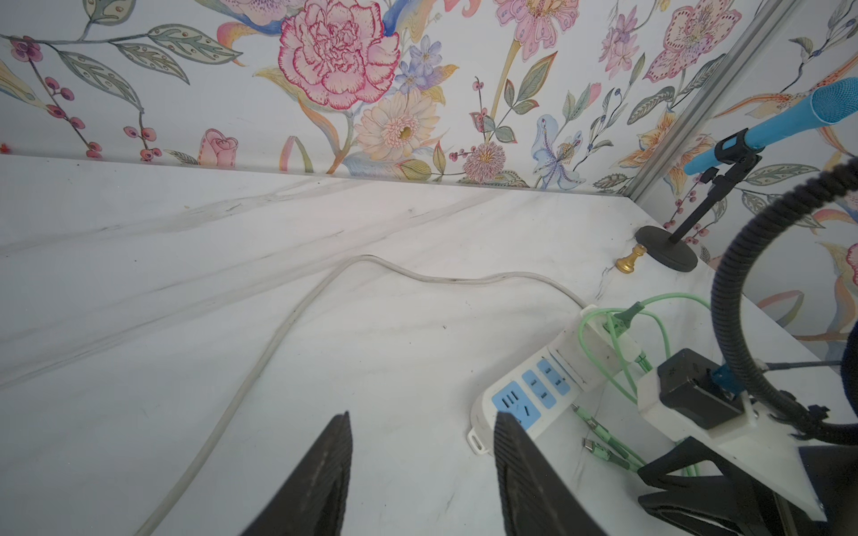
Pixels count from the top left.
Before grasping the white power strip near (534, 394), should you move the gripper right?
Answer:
yes
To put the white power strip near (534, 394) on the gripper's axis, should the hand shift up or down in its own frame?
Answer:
down
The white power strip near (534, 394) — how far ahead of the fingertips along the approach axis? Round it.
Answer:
approximately 0.13 meters
